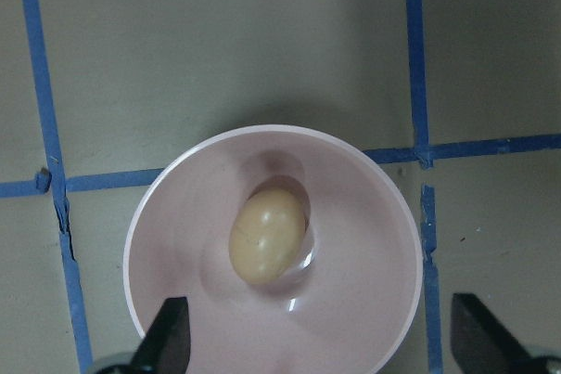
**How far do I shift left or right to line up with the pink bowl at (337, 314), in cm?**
right: 1.9 centimeters

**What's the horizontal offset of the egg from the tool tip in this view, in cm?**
left: 2.1 centimeters

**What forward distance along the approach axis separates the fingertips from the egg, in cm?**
8.8 centimeters

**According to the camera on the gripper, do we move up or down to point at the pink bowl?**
down

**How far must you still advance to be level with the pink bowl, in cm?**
8.3 centimeters

